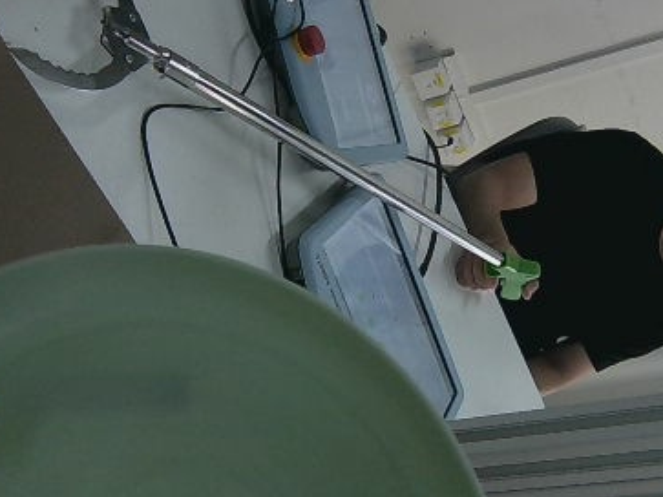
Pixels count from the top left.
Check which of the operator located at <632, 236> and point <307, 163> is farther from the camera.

operator located at <632, 236>

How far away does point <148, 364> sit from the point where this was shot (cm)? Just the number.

19.3

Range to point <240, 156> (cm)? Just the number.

76.2

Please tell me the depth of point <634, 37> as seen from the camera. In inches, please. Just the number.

86.9

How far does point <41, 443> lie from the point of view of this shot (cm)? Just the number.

19.2

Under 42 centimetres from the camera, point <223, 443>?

Yes

